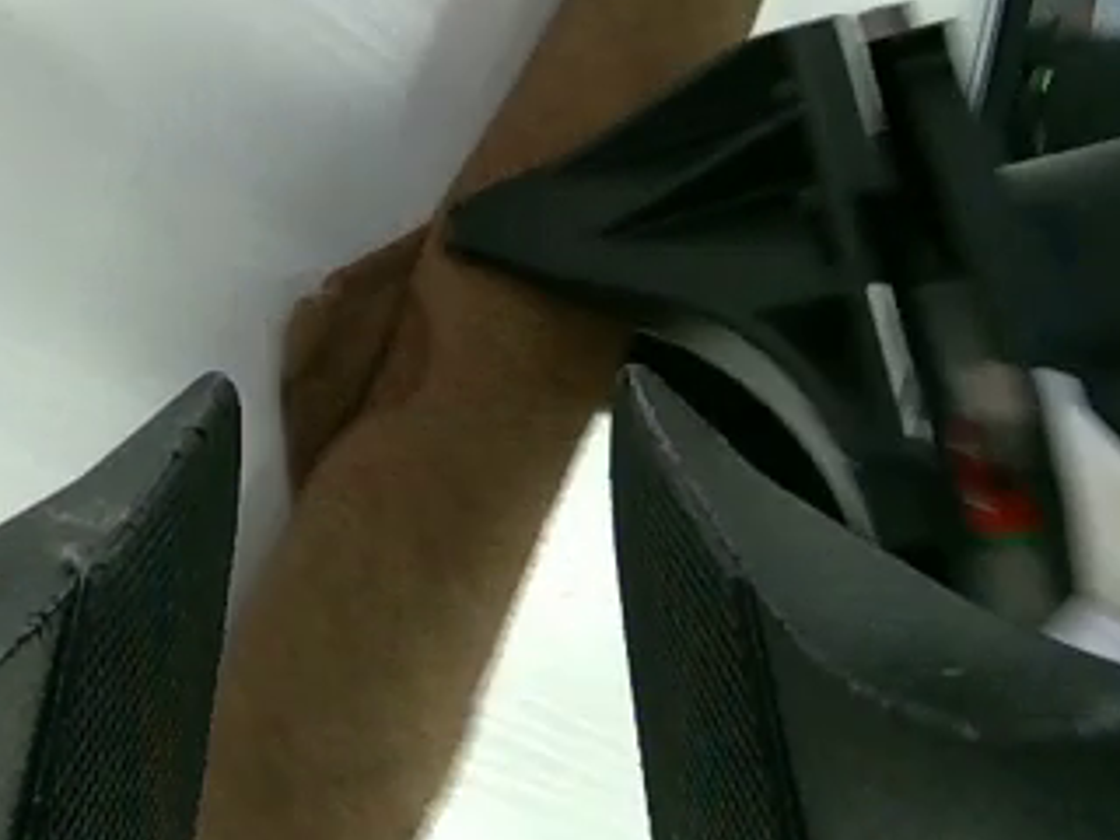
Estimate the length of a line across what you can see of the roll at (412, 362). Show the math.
Actual size ≈ 6.3 cm
Opposite edges: (291, 313), (586, 433)
Size in the image = √((586 - 291)² + (433 - 313)²) = 318 px
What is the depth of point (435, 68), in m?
0.297
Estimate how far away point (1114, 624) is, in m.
0.179
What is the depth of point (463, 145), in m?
0.305
